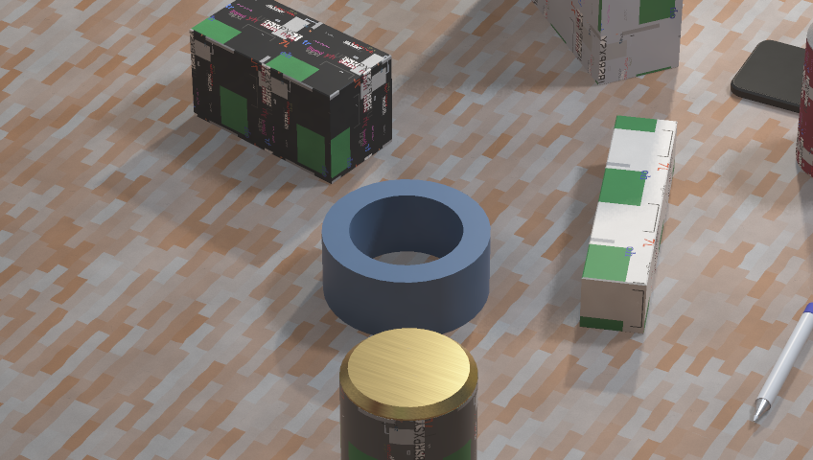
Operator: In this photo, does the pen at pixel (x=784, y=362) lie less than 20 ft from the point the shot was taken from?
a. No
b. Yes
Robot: b
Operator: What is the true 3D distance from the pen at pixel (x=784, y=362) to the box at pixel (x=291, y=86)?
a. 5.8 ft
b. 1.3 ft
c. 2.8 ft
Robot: b
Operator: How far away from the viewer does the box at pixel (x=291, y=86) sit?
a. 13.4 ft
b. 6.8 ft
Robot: b
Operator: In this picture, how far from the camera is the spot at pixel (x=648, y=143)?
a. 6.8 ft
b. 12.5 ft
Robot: a
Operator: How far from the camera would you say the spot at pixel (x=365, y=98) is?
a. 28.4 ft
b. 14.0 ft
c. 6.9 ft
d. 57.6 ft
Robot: c
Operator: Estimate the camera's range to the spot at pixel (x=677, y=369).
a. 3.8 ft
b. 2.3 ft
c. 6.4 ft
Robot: c
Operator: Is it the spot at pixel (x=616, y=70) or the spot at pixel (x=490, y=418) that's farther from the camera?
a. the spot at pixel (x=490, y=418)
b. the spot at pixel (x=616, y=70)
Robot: b
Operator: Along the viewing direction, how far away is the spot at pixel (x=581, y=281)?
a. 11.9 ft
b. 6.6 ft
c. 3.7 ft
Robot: b
